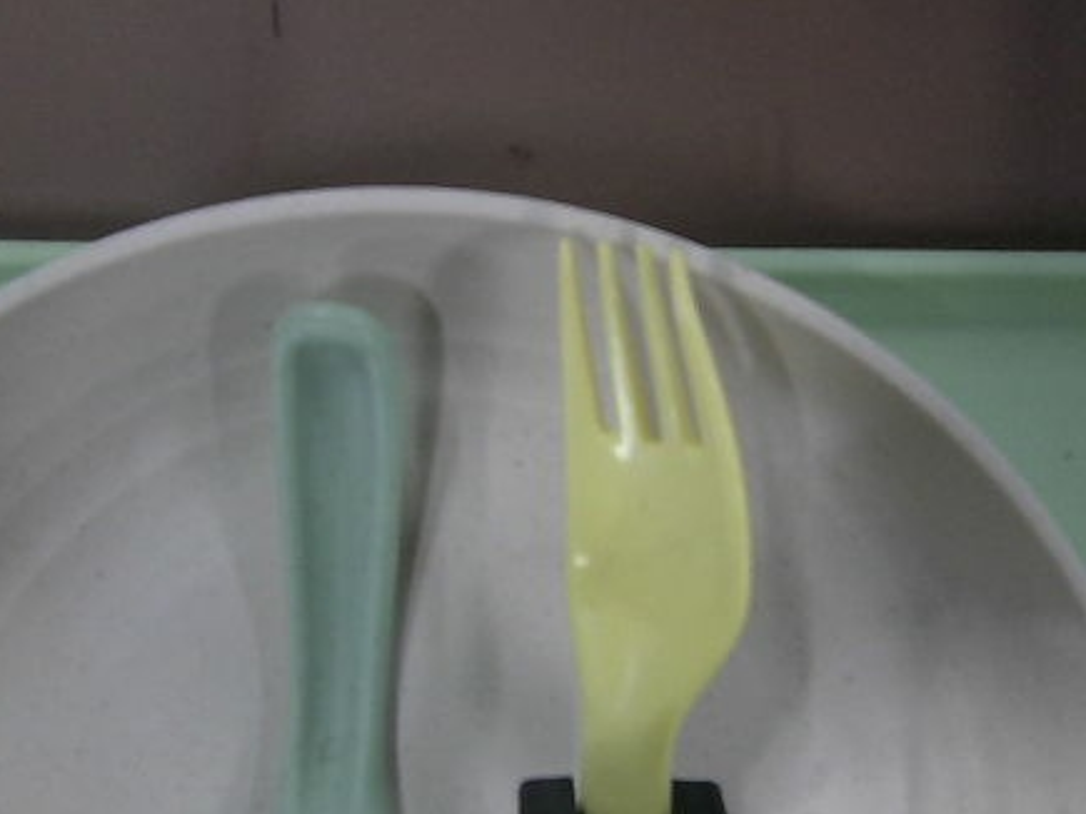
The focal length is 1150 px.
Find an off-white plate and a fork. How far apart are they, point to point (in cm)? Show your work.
Off-white plate: pixel (11, 675), depth ≈ 16.8 cm
Fork: pixel (660, 525), depth ≈ 14.8 cm
Gap across the image ≈ 9.5 cm
Depth gap = 16.8 - 14.8 = 2.0 cm
Total distance = sqrt(gap across the image^2 + depth gap^2) = sqrt(9.5^2 + 2.0^2) = 9.7 cm
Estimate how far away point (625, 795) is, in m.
0.14
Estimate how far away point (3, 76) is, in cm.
16.2
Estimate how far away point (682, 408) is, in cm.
14.9
